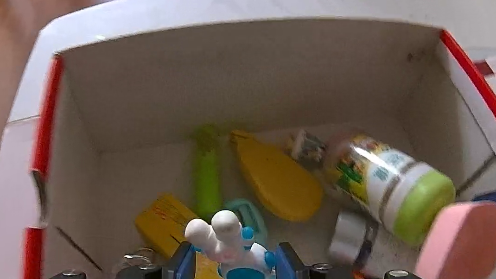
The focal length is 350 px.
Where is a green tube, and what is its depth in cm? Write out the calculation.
Pixel: (206, 174)
Opposite edges: (192, 173), (221, 172)
Size in the image = sqrt((221 - 192)**2 + (173 - 172)**2) = 29 px
Actual size ~ 2.0 cm
Depth = focal length * actual size / size in the image = 350 * 2.0 / 29 = 24.1 cm
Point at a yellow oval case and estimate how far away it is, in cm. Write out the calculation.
Pixel: (276, 178)
Opposite edges: (231, 144), (315, 212)
Size in the image = sqrt((315 - 231)**2 + (212 - 144)**2) = 108 px
Actual size ~ 7.8 cm
Depth = focal length * actual size / size in the image = 350 * 7.8 / 108 = 25.3 cm
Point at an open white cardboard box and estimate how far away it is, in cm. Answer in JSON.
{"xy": [248, 62], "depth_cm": 22.5}
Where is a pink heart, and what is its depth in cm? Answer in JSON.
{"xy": [466, 243], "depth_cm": 13.7}
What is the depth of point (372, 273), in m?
0.204
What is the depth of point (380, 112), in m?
0.291
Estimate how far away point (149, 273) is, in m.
0.103
